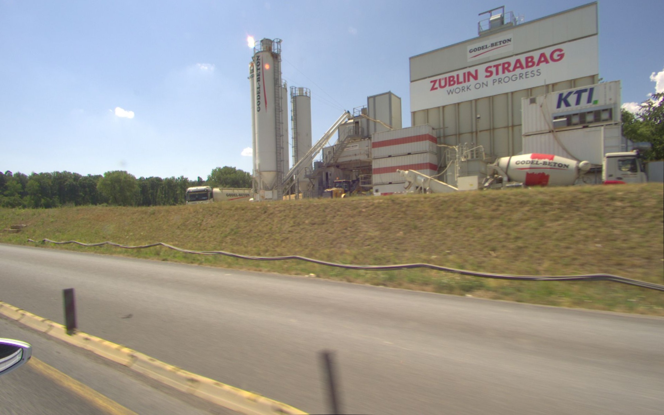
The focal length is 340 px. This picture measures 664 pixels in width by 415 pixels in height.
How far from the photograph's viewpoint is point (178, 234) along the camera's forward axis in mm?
18482

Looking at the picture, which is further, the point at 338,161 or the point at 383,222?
the point at 338,161

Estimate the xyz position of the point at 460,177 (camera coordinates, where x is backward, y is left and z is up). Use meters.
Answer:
(-29.29, -11.09, 3.03)

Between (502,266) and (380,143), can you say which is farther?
(380,143)

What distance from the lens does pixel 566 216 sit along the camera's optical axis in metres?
10.3

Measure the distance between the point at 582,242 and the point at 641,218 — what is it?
1.74m

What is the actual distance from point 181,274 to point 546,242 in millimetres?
10229

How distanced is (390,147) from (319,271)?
26.2m

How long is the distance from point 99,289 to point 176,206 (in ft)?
54.6

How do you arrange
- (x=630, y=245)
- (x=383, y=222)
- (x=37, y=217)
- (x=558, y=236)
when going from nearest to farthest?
(x=630, y=245) → (x=558, y=236) → (x=383, y=222) → (x=37, y=217)

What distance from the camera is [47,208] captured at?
3382 centimetres

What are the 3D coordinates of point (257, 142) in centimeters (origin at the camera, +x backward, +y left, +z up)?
(-3631, 797, 732)

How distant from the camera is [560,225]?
10065mm

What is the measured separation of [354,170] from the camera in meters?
42.7

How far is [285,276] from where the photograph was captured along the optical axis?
8.98 m

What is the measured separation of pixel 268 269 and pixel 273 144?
27371 mm

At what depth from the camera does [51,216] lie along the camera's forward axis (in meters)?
30.4

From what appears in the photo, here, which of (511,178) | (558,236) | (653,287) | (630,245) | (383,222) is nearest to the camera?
(653,287)

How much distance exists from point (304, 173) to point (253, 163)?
33.2 ft

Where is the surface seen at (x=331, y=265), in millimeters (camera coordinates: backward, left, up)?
(-9616, 13, -1410)

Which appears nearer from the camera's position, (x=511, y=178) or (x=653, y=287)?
(x=653, y=287)

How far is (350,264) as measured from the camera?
11.2 metres

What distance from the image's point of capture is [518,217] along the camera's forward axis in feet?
35.7
